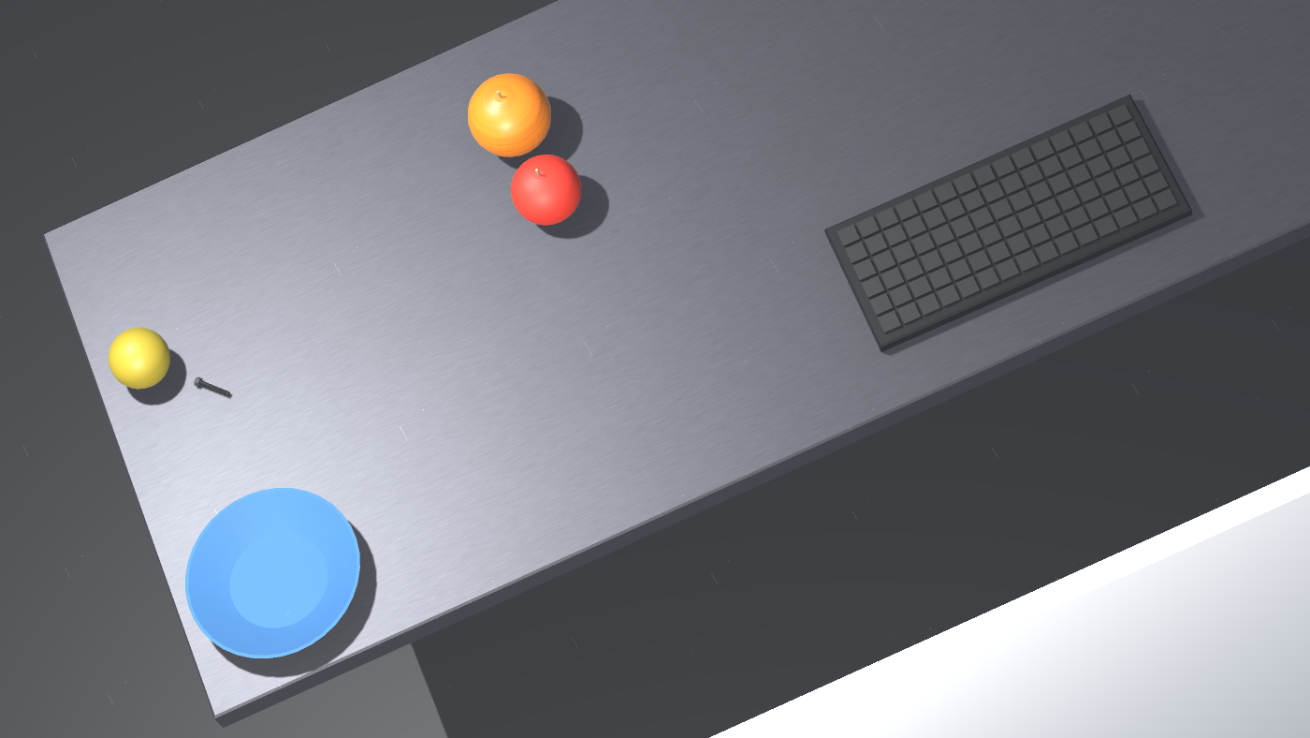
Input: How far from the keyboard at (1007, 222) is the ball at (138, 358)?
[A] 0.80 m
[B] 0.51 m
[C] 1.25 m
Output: [A]
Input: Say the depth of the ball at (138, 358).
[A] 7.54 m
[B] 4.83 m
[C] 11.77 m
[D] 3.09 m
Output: [D]
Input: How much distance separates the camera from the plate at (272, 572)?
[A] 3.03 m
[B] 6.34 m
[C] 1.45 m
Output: [A]
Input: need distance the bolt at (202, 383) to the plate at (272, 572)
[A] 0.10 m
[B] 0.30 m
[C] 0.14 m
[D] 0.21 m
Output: [D]
